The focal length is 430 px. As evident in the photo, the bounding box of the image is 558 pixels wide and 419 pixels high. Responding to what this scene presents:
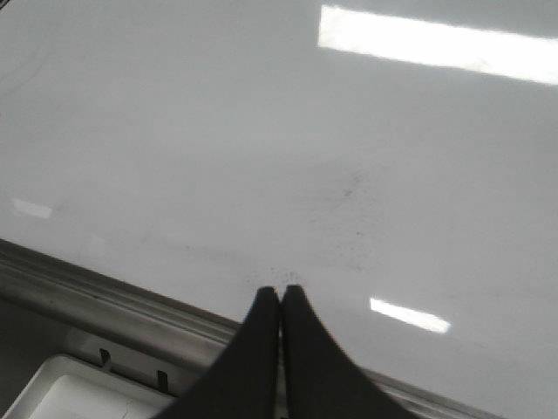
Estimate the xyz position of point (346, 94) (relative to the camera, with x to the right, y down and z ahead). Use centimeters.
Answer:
(2.4, -4.0, 16.0)

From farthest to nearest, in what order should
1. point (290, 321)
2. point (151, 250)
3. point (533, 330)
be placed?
point (151, 250) → point (533, 330) → point (290, 321)

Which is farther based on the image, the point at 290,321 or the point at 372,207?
the point at 372,207

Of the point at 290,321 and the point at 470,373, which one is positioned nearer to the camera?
the point at 290,321

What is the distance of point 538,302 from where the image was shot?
0.14 metres

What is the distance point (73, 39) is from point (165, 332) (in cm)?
12.5

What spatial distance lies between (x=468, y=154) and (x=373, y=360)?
0.260 feet

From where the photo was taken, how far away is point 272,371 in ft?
0.25

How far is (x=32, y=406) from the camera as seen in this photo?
0.28m

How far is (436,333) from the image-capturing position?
147 millimetres

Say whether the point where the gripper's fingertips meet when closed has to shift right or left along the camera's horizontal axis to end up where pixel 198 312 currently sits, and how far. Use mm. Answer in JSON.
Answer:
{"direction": "left", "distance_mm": 32}

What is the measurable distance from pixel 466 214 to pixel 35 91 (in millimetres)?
176

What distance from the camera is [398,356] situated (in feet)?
0.48

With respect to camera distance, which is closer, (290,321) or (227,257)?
(290,321)

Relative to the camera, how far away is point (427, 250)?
0.15 metres

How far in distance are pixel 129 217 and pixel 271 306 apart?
0.09 meters

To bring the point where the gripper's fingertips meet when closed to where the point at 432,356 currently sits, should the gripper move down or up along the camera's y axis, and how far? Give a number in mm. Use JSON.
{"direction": "down", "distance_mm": 21}

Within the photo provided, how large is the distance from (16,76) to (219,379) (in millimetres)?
169

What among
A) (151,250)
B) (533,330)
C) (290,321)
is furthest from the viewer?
(151,250)

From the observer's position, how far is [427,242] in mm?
151

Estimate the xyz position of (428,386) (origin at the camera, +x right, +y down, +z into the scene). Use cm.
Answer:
(4.9, 6.3, 14.6)

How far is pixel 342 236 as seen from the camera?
15.5 centimetres

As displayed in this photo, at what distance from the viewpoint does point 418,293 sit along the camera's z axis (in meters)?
0.15

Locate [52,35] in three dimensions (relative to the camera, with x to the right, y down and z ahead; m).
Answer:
(-0.096, -0.069, 0.180)

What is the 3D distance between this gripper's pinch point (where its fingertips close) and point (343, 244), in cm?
4.6

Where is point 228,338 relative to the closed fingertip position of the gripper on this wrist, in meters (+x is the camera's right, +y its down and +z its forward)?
(-0.020, 0.017, 0.036)

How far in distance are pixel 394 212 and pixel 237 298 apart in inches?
2.56
